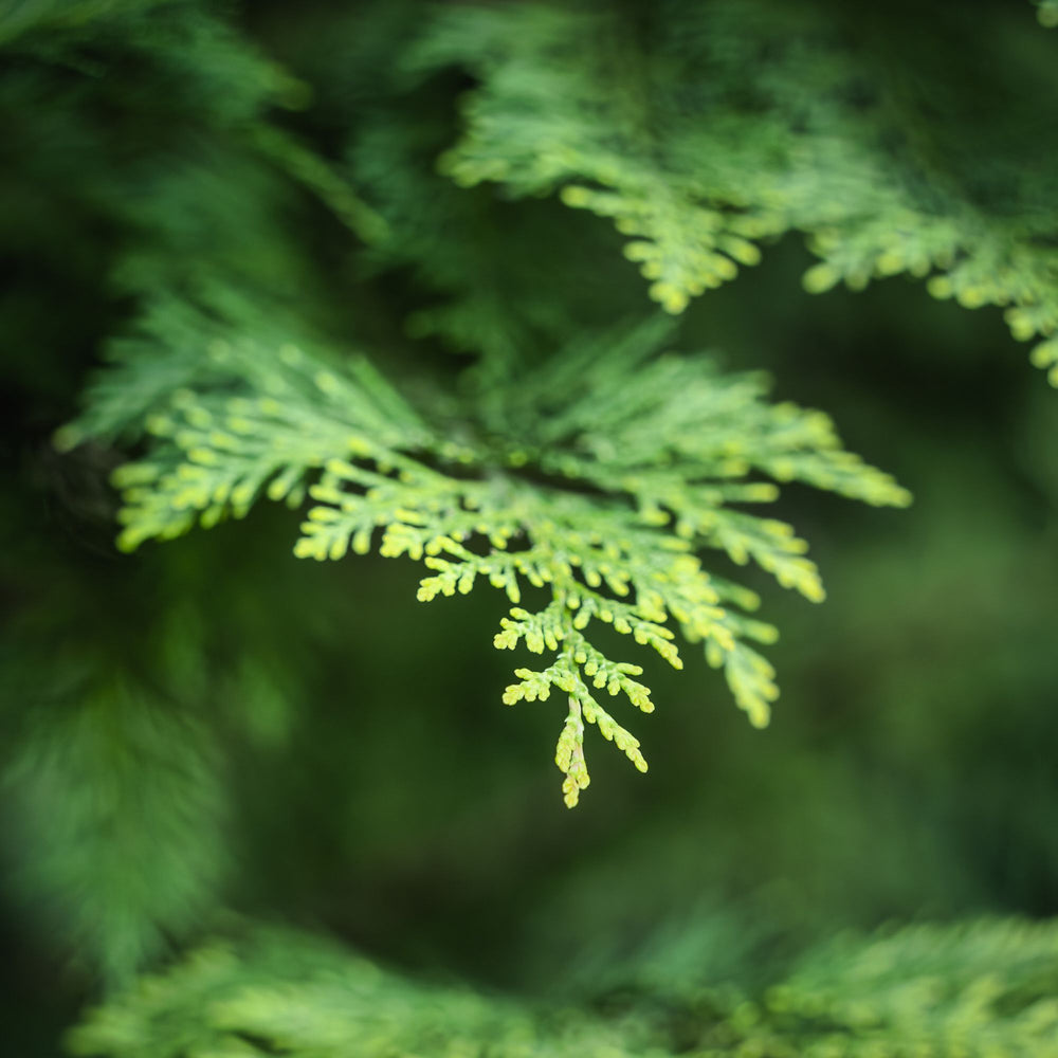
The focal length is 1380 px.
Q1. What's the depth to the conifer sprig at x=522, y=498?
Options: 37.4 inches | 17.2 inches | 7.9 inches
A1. 7.9 inches

